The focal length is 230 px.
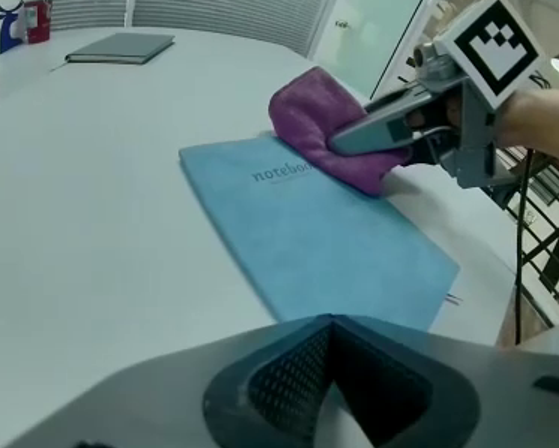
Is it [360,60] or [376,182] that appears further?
[360,60]

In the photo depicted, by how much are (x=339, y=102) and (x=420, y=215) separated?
13.9 cm

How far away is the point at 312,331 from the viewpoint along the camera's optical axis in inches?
3.56

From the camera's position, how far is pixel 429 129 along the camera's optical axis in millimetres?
147

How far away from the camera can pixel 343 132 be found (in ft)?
0.58

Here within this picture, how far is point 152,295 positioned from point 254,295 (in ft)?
0.17

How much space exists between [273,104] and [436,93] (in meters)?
0.14

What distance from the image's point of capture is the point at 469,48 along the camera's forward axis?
86mm

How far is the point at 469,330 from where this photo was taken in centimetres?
12.3

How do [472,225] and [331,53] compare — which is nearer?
[472,225]

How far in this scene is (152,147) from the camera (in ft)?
0.60

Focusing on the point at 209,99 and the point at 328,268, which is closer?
the point at 328,268

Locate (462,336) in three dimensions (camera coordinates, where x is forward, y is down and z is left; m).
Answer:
(0.120, 0.085, -0.124)

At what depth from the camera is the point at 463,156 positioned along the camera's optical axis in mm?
148

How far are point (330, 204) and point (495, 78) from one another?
155 mm

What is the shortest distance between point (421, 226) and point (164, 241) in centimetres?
21.2

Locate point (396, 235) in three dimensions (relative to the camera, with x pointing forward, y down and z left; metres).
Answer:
(0.170, 0.011, -0.095)

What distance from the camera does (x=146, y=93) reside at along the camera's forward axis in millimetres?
244

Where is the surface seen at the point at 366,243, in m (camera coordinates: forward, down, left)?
(0.157, 0.015, -0.063)

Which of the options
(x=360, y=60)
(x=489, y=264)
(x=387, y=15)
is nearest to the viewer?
(x=489, y=264)

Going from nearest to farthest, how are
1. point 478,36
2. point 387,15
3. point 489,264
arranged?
point 478,36
point 489,264
point 387,15

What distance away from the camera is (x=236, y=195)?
16.1 centimetres

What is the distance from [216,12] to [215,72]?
1009 millimetres
